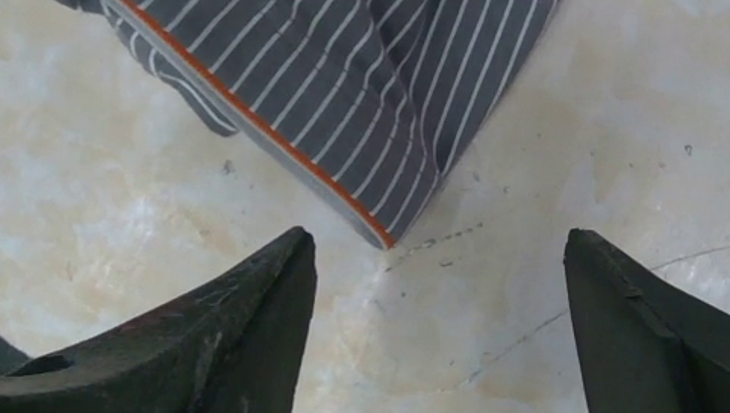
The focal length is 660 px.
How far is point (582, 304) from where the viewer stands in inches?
5.00

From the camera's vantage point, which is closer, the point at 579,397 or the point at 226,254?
the point at 579,397

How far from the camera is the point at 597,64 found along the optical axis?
0.597 ft

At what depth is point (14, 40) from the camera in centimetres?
22.8

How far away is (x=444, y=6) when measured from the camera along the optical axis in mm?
184

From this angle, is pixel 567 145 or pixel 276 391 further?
pixel 567 145

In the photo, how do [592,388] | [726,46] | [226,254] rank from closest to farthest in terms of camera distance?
[592,388]
[726,46]
[226,254]

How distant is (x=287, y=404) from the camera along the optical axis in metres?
0.130

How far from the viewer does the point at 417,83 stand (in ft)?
0.621

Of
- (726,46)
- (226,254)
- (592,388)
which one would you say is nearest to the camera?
(592,388)

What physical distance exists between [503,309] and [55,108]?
157 mm

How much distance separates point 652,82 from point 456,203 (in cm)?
6.7

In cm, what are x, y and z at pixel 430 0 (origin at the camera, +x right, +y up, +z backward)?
(1.9, 5.9, -18.3)

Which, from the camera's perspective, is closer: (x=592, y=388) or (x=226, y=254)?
(x=592, y=388)

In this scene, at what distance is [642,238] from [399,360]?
3.19 inches

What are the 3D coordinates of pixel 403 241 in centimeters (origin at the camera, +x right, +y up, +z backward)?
(1.2, -1.0, -19.9)

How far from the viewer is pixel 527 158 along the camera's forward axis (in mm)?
189

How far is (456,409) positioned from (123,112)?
0.140 m

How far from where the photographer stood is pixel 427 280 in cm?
19.8

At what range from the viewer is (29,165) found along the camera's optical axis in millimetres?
229

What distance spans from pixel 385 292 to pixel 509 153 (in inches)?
2.21

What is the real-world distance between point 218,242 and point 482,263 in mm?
82

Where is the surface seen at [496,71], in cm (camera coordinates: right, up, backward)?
(3.8, 3.9, -18.5)
